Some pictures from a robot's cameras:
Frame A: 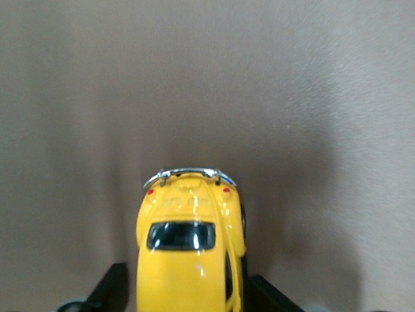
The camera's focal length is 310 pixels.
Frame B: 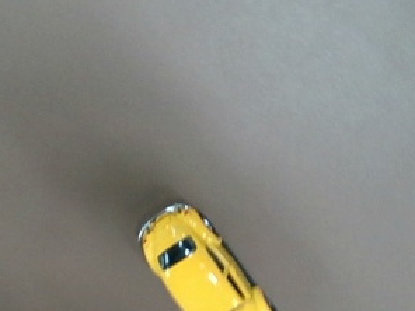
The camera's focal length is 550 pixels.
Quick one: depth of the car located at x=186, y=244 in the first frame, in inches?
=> 4.5 inches
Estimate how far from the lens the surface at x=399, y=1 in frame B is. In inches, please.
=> 12.9 inches
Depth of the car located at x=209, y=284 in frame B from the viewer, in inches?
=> 12.8 inches
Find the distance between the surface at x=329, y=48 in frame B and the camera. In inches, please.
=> 13.1 inches
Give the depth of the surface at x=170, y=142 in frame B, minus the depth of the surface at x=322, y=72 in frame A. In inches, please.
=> 8.5 inches
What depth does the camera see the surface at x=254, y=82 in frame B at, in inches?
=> 13.3 inches
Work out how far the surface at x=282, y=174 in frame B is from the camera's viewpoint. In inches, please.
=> 13.7 inches
